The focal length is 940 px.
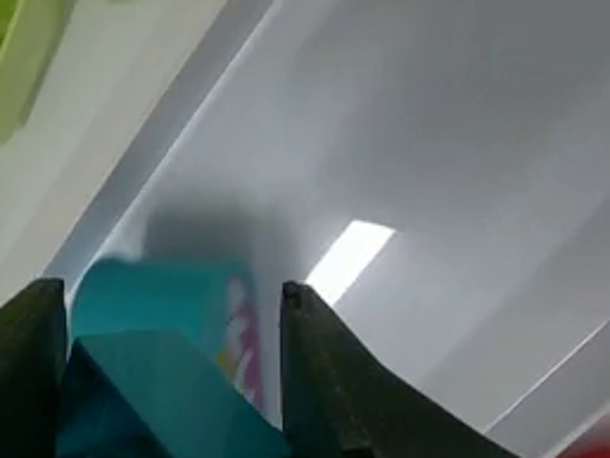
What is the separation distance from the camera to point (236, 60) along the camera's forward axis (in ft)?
0.698

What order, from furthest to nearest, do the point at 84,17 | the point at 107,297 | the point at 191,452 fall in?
the point at 84,17, the point at 107,297, the point at 191,452

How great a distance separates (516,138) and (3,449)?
0.134m

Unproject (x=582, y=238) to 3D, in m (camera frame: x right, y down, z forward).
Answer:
(0.058, 0.002, 0.203)

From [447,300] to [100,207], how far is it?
87 mm

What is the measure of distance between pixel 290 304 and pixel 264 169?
0.293 ft

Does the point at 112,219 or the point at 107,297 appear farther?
the point at 112,219

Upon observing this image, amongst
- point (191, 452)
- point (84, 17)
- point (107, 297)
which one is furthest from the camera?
point (84, 17)

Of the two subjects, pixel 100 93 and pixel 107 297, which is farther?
pixel 100 93

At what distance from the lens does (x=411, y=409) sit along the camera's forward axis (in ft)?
0.316

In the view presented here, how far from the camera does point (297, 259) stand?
223mm

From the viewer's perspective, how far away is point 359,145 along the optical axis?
0.691ft

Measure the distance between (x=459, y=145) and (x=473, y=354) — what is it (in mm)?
49

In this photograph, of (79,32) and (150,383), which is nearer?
(150,383)

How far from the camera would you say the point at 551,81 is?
19.5cm

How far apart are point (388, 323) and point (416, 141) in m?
0.044

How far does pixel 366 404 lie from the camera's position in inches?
3.81

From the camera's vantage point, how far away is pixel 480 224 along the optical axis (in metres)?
0.208

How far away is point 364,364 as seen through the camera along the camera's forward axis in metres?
0.109

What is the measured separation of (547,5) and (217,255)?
95mm

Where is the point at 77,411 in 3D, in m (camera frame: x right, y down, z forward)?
(-0.033, 0.027, 0.134)

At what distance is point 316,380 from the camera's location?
0.104 meters

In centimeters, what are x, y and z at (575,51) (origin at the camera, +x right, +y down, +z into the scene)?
(5.4, -3.6, 19.2)
